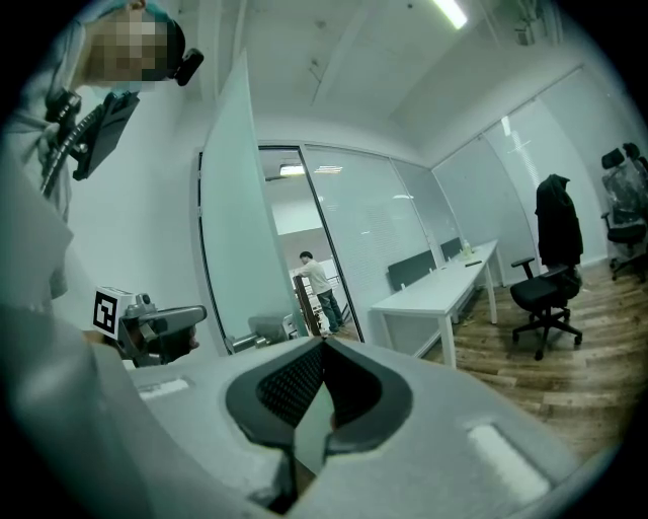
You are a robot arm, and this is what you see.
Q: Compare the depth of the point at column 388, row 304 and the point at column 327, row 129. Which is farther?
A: The point at column 327, row 129
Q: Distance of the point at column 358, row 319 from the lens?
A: 3.5 ft
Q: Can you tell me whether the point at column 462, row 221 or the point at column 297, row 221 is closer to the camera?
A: The point at column 462, row 221
